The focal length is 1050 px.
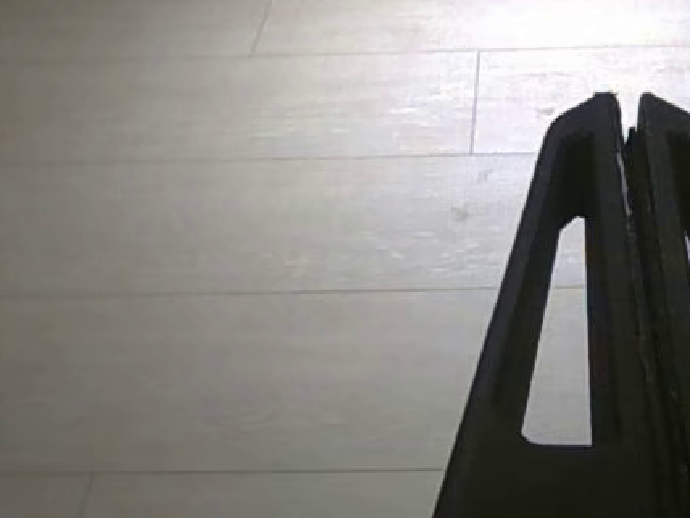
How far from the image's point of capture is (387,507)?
85.9cm

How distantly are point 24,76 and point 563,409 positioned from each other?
2.715ft

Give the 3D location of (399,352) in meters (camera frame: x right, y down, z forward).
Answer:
(0.054, 0.083, 0.963)

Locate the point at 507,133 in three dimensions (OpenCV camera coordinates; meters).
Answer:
(0.183, -0.141, 1.147)

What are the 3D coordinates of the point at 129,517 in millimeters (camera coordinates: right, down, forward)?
(-165, 204, 903)

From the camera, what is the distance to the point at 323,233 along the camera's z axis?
1084mm

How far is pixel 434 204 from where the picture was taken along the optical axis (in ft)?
3.57

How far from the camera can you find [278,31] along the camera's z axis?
1347 mm

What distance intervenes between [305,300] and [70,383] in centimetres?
21.9

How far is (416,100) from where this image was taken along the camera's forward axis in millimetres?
1211

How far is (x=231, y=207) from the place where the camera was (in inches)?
44.66

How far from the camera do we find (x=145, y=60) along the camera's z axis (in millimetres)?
1349

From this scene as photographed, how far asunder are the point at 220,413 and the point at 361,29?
22.77 inches

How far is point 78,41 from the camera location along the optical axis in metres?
1.40

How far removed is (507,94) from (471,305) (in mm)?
324

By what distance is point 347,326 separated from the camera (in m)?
0.99
